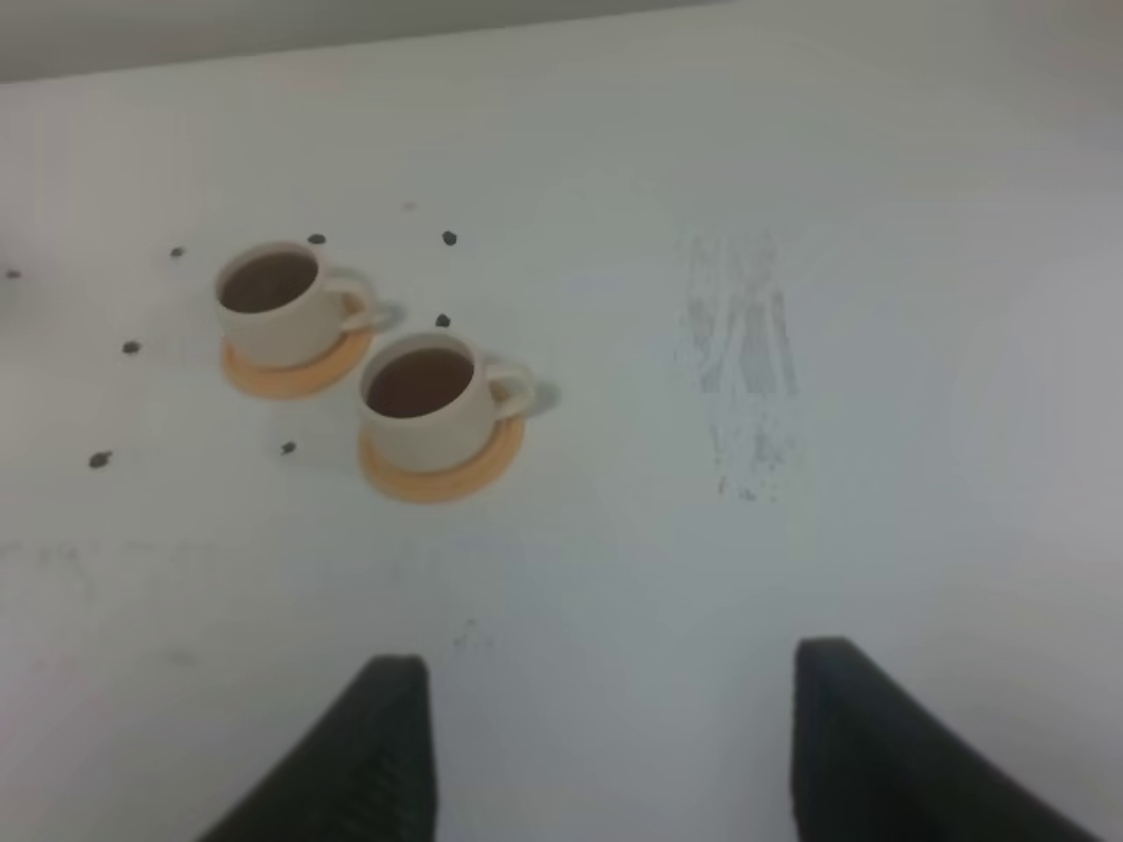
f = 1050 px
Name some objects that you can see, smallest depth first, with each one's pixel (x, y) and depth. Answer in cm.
- white coffee cup: [451, 435]; 43.2 cm
- round wooden coaster: [504, 444]; 45.8 cm
- white coffee cup: [295, 334]; 48.2 cm
- round wooden coaster: [348, 351]; 50.6 cm

